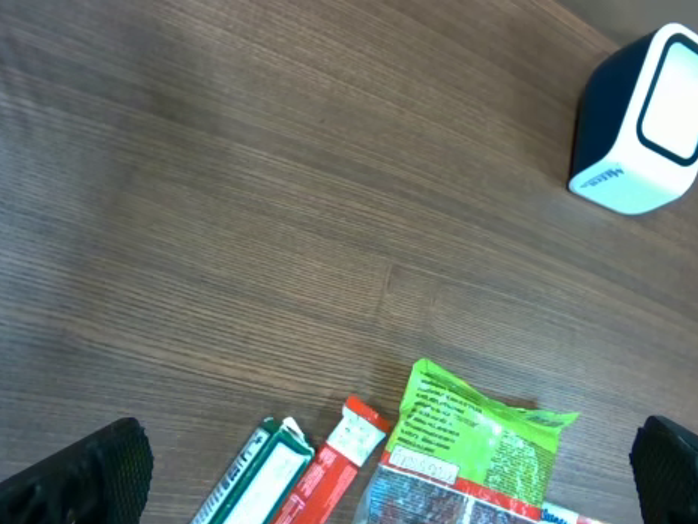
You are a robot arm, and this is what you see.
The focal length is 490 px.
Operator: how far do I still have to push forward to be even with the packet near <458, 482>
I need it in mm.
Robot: 148 mm.
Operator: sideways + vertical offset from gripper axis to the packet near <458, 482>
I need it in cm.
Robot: The alignment correction needed for the packet near <458, 482> in the gripper frame is 4.2 cm to the right and 18.5 cm down.
